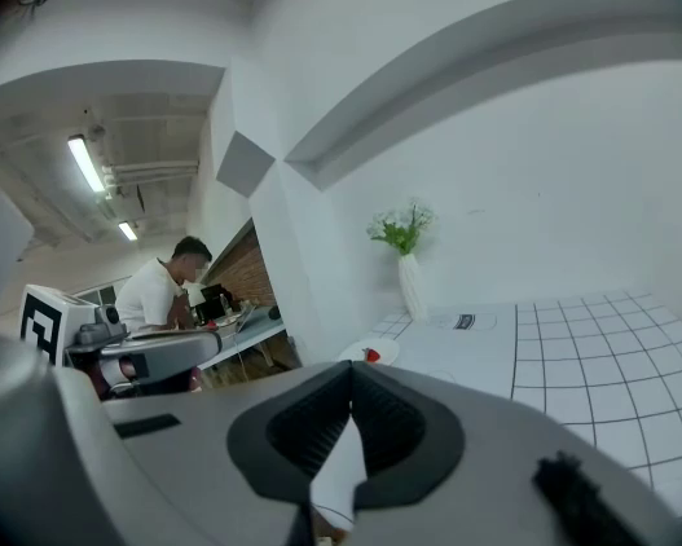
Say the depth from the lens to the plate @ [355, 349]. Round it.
21 inches

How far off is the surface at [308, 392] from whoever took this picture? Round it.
3 inches

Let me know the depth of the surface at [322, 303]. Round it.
31 inches

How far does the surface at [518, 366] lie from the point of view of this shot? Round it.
10 inches

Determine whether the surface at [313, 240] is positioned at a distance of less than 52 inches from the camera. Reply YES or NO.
YES

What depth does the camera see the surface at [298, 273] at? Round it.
32 inches

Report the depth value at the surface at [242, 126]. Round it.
25 inches

